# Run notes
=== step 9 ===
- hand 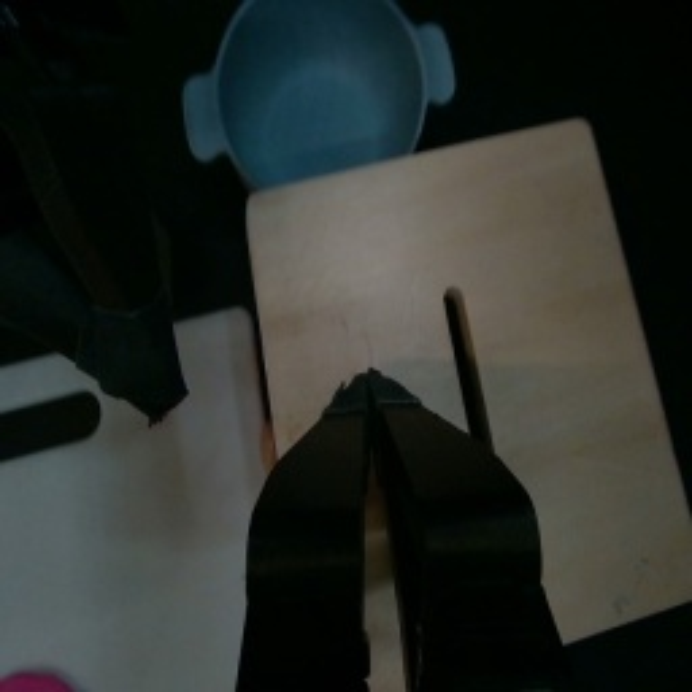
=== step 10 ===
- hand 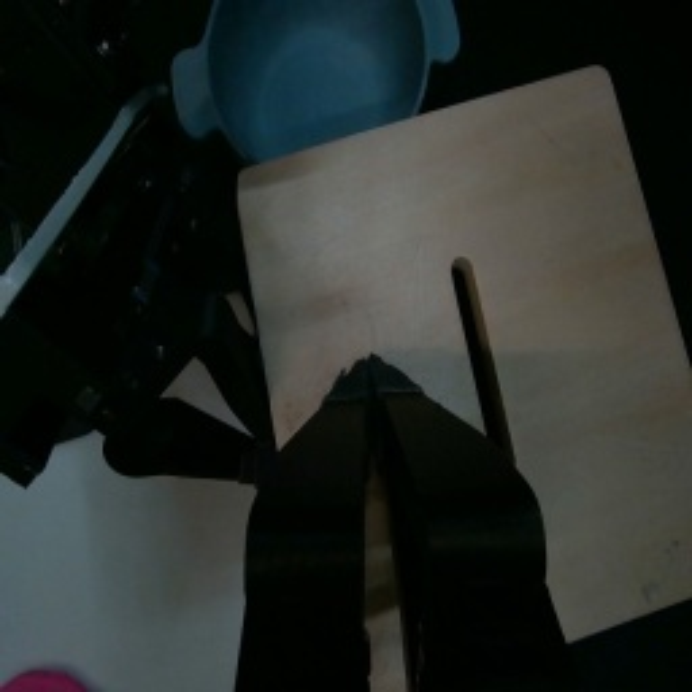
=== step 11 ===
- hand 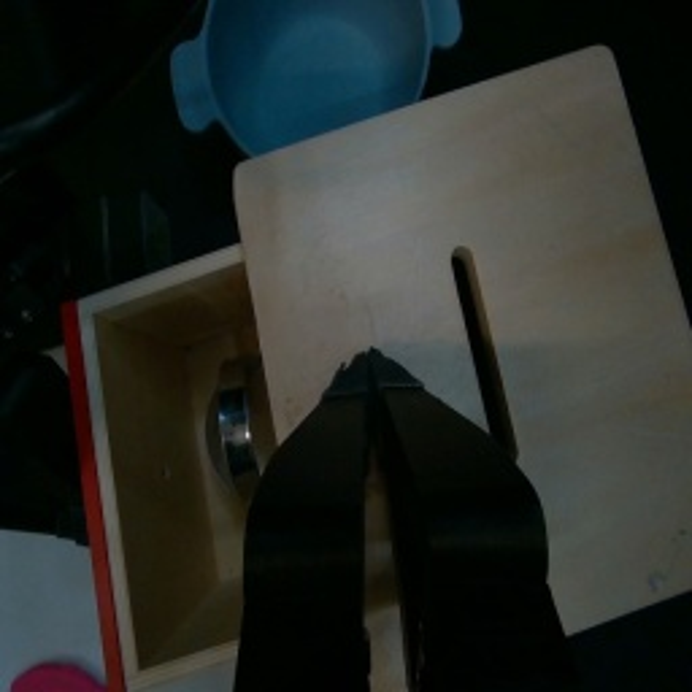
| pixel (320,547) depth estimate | 7 cm |
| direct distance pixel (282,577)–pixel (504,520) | 4 cm |
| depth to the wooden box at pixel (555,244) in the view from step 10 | 14 cm |
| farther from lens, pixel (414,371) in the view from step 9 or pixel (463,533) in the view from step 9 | pixel (414,371) in the view from step 9 |
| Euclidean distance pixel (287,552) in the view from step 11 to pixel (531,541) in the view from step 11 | 4 cm |
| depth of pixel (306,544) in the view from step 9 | 7 cm |
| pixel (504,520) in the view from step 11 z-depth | 7 cm |
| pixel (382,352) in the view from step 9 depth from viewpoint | 14 cm |
